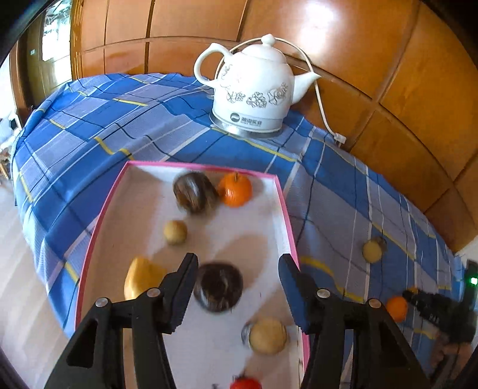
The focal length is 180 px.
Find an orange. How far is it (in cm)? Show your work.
Location: (234, 188)
Edge pixels: (227, 173), (243, 204)
Apparent size = √((243 - 227)² + (204 - 173)²) = 35 px
Real size ≈ 3.8 cm
Distance from the camera = focal length · real size / apparent size = 180 · 3.8 / 35 = 19.5 cm
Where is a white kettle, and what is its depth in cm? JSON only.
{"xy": [256, 87], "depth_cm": 24.7}
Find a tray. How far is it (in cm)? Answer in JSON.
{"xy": [249, 237], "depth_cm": 19.6}
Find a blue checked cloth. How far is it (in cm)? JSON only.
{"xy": [151, 116], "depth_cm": 28.7}
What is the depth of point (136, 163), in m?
0.191
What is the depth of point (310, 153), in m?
0.330
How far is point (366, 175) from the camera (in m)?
0.360
